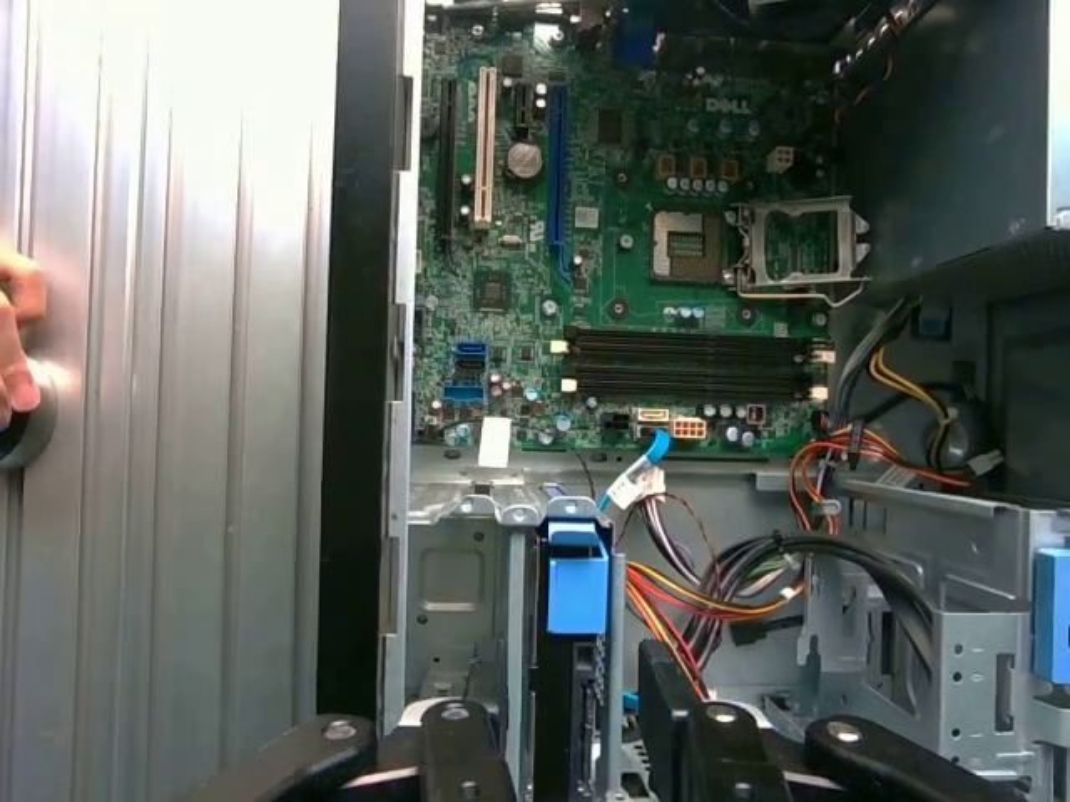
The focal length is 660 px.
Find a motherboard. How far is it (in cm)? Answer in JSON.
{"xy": [632, 224], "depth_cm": 37.5}
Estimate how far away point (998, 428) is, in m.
0.388
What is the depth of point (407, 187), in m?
0.217
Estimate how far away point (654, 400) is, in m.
0.375
